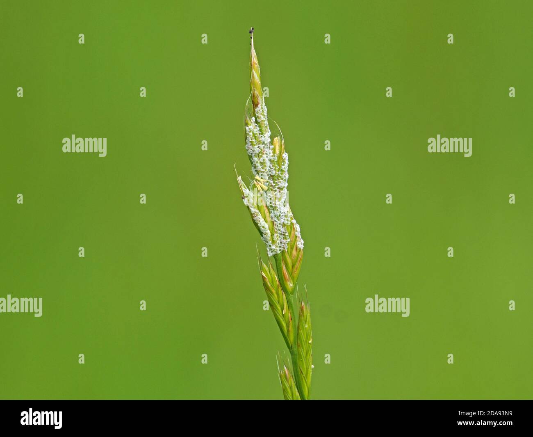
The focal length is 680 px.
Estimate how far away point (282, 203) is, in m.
0.124
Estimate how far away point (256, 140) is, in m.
0.119
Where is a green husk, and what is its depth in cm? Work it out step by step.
Location: (277, 302)
Edges: (260, 257), (291, 348)
Size in pixels = √((291 − 260)² + (348 − 257)²) = 96 px
Actual size ≈ 1.8 cm
Depth = focal length × actual size ÷ size in pixels = 680 × 1.8 ÷ 96 = 12.8 cm
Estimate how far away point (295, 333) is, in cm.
12.8
